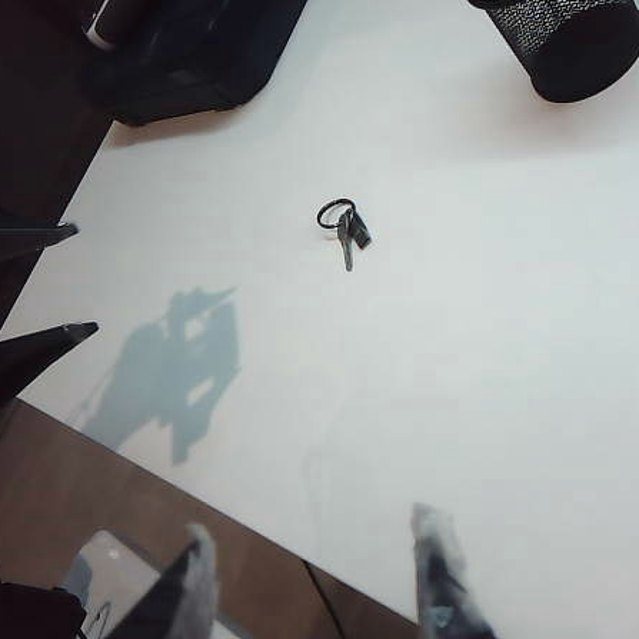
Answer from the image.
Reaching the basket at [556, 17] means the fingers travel 11 centimetres right, 2 centimetres up and 38 centimetres forward.
